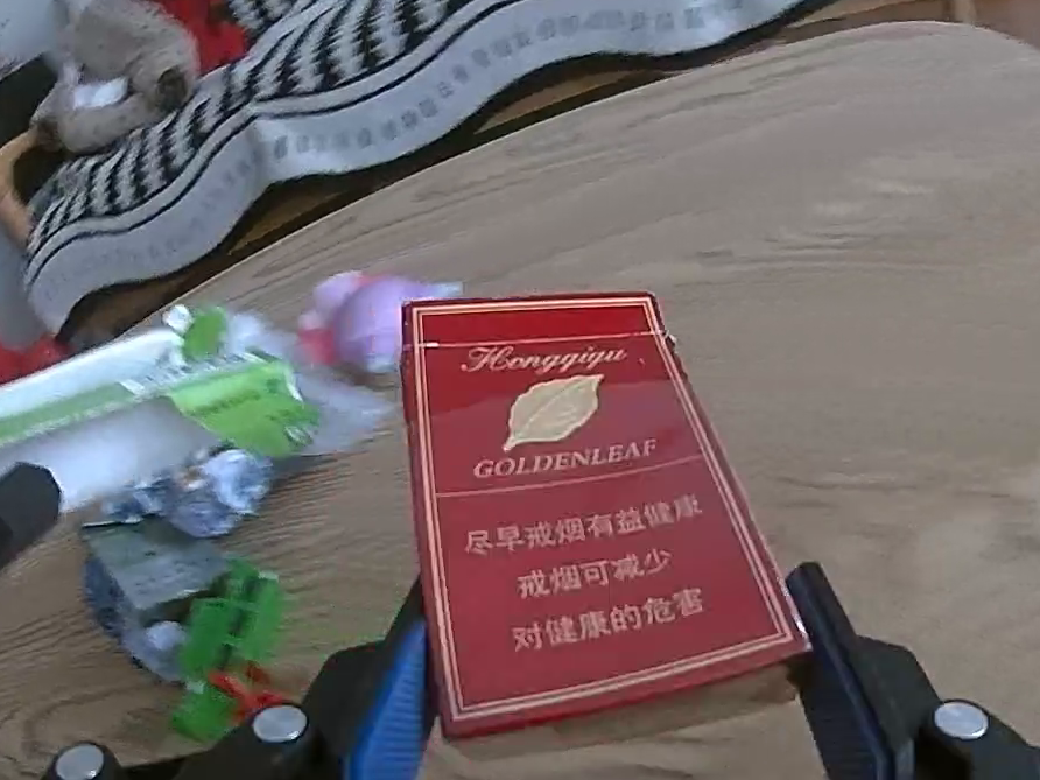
**In terms of width, is the red cigarette pack seen at (578, 508) larger than 1 inch? Reply YES or NO.**
YES.

**Seen from the camera, does the red cigarette pack seen at (578, 508) have to move closer or farther to get over to the blue-grey wrapper seen at (153, 567)?**
Farther.

**I'm trying to figure out the layout here. Is the red cigarette pack seen at (578, 508) on the left or the right of the blue-grey wrapper seen at (153, 567) in the photo?**
Right.

